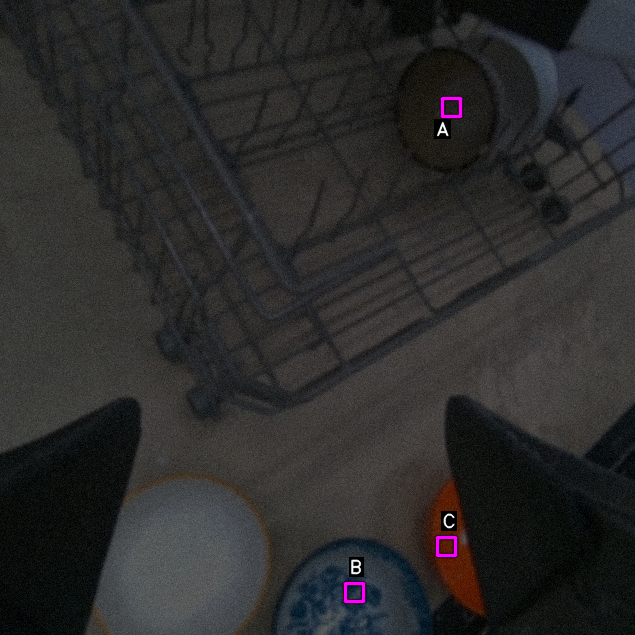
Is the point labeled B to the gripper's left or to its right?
right
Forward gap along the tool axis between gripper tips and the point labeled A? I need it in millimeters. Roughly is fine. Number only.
400
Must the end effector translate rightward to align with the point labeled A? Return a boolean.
true
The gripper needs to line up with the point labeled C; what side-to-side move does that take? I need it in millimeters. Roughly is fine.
112 right
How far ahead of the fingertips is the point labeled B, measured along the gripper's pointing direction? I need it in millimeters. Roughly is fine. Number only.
30
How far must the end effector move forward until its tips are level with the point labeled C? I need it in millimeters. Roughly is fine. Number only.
64
